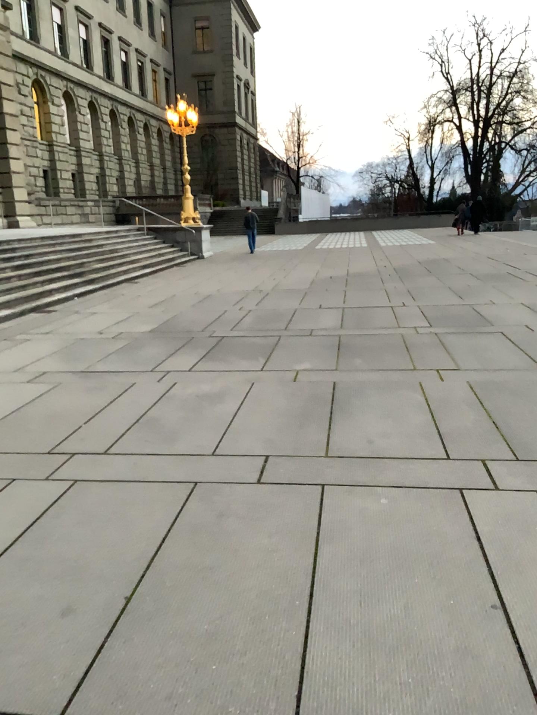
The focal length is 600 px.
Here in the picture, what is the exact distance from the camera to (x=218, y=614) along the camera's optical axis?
232 centimetres

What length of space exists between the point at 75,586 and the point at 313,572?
3.34ft

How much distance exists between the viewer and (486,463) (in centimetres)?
355

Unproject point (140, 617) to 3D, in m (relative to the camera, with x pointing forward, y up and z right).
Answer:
(2.33, -1.05, -0.50)

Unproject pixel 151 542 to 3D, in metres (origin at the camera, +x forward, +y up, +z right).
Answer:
(2.87, -0.93, -0.56)

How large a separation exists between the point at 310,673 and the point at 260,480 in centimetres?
152

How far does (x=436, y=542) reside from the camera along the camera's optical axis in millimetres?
2760

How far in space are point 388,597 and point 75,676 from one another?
3.92 ft

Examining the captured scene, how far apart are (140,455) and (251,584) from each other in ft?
5.39

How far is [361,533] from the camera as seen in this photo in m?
2.86

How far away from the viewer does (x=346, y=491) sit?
3301 millimetres

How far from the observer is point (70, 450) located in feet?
13.4

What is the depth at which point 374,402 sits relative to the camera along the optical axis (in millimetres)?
4789

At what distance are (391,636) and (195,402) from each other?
3073 millimetres

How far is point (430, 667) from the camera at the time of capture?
2.01 meters

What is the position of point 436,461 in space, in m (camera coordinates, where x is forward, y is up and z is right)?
(3.63, -0.68, 1.03)

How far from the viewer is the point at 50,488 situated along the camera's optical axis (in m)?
3.49
